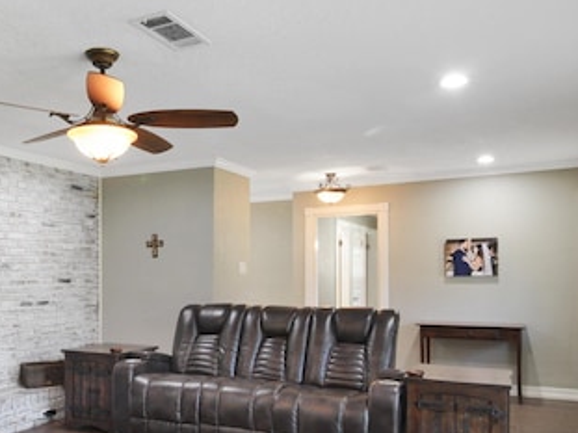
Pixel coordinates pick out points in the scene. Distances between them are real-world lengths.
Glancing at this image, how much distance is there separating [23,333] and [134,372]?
1419 millimetres

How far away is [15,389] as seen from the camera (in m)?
5.44

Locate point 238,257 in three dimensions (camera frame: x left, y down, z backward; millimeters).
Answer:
(567, 448, -6984)

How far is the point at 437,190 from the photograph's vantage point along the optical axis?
7.67 meters

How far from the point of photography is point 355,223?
11075 mm

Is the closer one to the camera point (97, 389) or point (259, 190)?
point (97, 389)

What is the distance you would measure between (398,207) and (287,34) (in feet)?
16.2

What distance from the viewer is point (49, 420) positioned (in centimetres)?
552

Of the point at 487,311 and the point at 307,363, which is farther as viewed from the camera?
the point at 487,311

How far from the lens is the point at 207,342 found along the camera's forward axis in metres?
5.36

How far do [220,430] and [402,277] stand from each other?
373cm

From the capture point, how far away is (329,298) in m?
9.77

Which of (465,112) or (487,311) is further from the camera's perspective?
(487,311)

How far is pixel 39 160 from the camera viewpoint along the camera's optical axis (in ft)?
19.5

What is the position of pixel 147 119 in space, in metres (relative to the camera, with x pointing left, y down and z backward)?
(0.73, -0.50, -3.22)

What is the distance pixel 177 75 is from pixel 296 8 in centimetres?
109

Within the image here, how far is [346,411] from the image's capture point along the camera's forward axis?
4.28 metres

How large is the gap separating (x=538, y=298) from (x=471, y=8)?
4968 millimetres

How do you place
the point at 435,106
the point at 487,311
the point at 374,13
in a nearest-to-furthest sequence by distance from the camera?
1. the point at 374,13
2. the point at 435,106
3. the point at 487,311

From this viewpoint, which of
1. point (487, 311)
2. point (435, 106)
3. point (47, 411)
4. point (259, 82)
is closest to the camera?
point (259, 82)

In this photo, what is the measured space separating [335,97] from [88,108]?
1.71m

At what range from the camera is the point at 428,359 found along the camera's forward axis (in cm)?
744

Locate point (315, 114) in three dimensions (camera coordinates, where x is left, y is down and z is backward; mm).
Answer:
(-173, -748, -4743)
